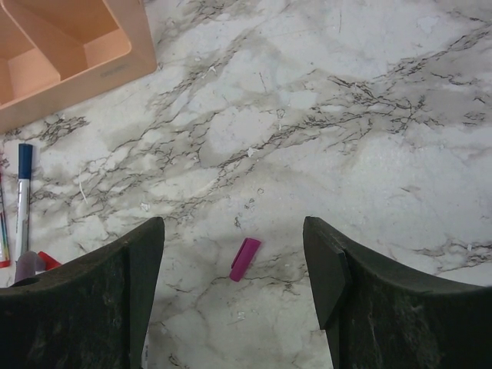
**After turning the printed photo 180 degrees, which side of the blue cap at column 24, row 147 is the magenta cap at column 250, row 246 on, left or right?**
Left

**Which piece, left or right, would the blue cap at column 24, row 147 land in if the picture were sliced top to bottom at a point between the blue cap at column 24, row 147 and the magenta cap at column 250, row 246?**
Left

